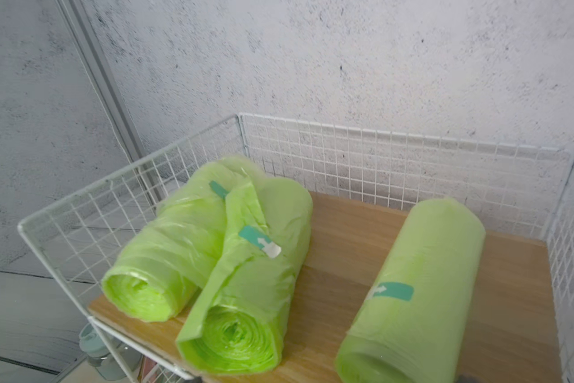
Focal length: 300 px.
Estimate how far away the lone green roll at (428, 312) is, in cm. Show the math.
Real size ≈ 5.3 cm
Edges: (365, 299), (466, 320)
Size in pixels = √((466 − 365)² + (320 − 299)²) = 103 px
Depth = focal length × real size ÷ size in pixels = 300 × 5.3 ÷ 103 = 15.4 cm
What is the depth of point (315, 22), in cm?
37.7
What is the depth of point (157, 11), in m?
0.48
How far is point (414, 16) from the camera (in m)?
0.33
